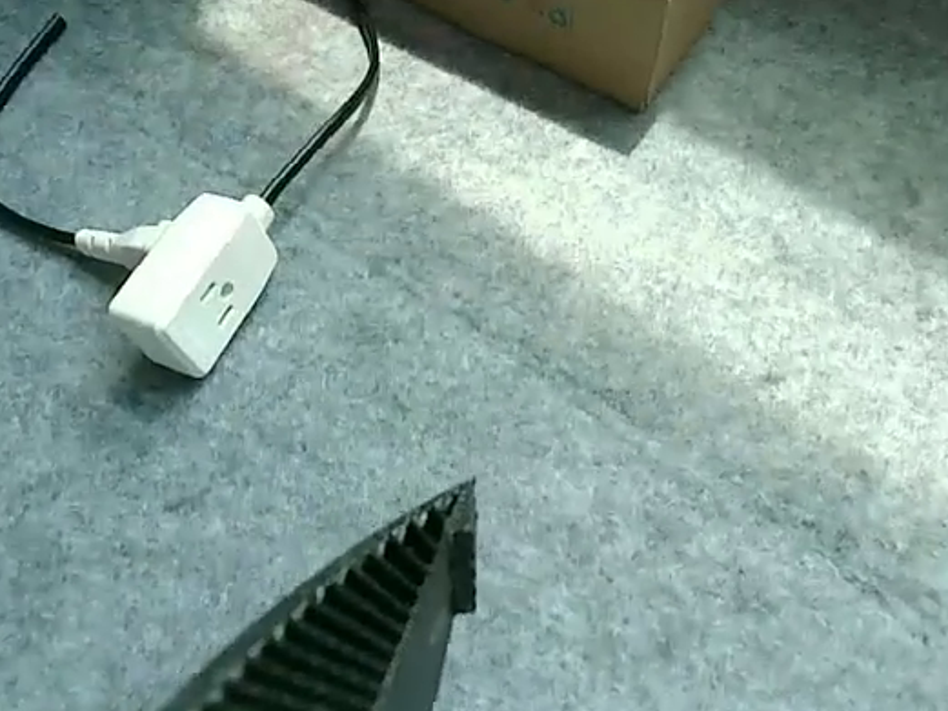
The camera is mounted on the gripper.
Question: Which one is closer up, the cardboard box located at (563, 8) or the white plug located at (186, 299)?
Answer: The white plug.

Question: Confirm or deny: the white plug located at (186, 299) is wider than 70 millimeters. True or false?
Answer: False.

